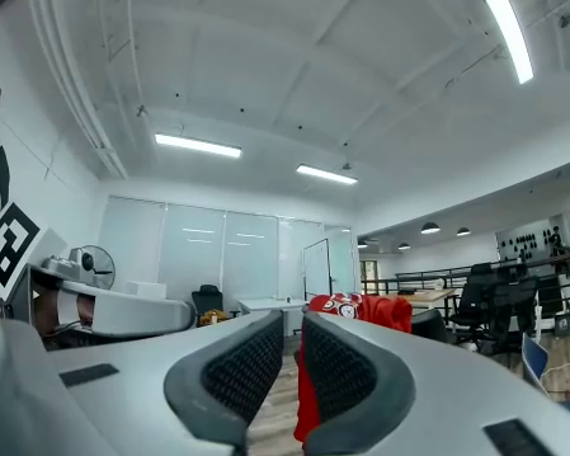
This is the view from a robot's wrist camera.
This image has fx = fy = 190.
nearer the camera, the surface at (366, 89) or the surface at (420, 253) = The surface at (366, 89)
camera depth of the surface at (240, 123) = 10.2ft
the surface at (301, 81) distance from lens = 8.0ft
